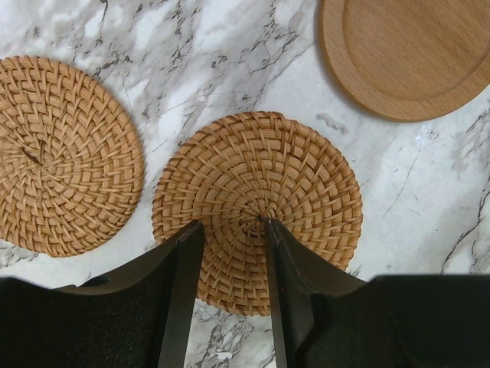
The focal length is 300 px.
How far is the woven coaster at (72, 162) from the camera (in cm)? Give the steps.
Actual size ≈ 9.3 cm
Edge pixels: (71, 67), (71, 254)
Size in pixels = 254 - 67 = 187 px
Distance from the camera = focal length × actual size / size in pixels = 300 × 9.3 / 187 = 14.9 cm
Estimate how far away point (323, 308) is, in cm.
4.5
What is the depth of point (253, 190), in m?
0.149
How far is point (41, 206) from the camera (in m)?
0.151
